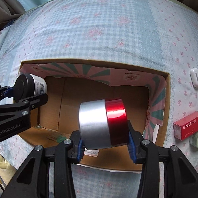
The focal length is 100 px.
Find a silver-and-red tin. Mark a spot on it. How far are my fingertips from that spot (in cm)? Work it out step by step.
Where the fingertips would meet: pixel (106, 125), depth ≈ 12.9 cm
Silver-and-red tin: pixel (102, 121), depth ≈ 8.3 cm
Forward = object depth - fingertip depth = 8.3 - 12.9 = -4.6 cm
Right of the fingertips ≈ -0.4 cm
Down from the fingertips ≈ -1.6 cm
Straight-line distance = sqrt(forward^2 + right^2 + down^2) = sqrt((-4.6)^2 + (-0.4)^2 + (-1.6)^2) = 4.9 cm
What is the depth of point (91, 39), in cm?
25.0
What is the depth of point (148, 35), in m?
0.23
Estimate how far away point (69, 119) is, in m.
0.24
